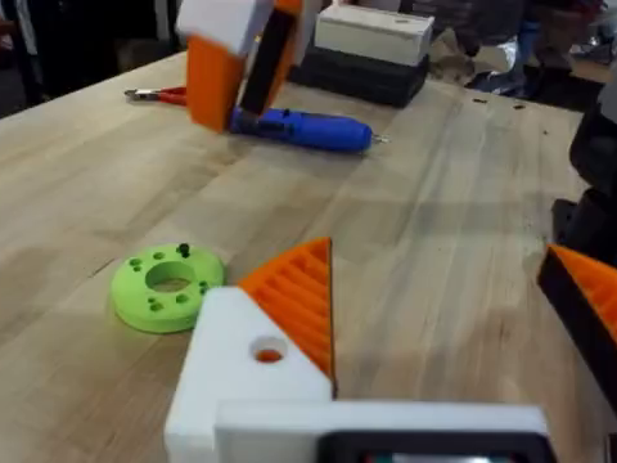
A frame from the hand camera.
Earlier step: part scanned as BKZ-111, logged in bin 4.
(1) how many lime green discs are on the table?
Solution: There is one lime green disc on the table.
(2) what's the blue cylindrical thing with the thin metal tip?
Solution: It looks like a blue handheld power screwdriver.
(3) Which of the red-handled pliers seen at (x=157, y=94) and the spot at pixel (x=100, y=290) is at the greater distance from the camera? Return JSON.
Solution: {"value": "red-handled pliers seen at (x=157, y=94)"}
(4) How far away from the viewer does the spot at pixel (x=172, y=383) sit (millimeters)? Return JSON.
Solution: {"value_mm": 323}
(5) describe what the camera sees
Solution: A wooden workbench with a green ring-shaped part, a blue tool and some red-handled pliers, with white and orange gripper parts in the foreground.
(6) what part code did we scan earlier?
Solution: The scanned part code was BKZ-111.
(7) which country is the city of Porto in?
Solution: Portugal
